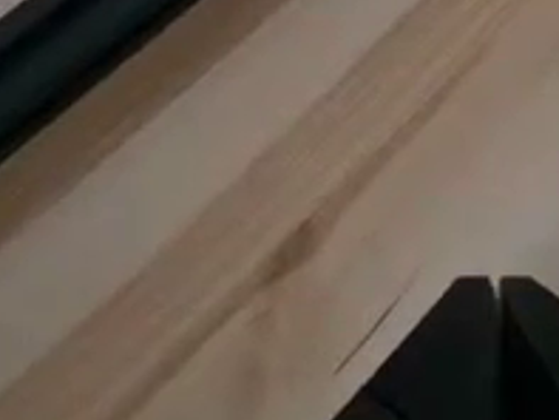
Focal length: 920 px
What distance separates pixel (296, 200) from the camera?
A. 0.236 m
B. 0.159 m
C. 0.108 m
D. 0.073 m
A. 0.236 m
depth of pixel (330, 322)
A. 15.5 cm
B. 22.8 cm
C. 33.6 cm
B. 22.8 cm
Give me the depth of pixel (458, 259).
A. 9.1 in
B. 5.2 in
A. 9.1 in
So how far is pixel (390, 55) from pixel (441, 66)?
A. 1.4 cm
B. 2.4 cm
A. 1.4 cm
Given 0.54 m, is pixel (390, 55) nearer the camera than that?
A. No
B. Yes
B. Yes
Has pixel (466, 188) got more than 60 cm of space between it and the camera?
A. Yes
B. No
B. No
